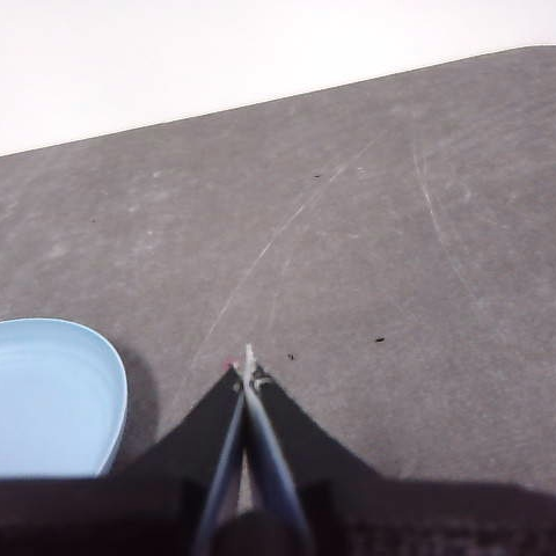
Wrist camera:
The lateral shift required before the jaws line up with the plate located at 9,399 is 14.3 cm left.
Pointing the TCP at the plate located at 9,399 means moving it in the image down.
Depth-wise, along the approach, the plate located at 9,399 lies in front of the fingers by 15.4 cm.
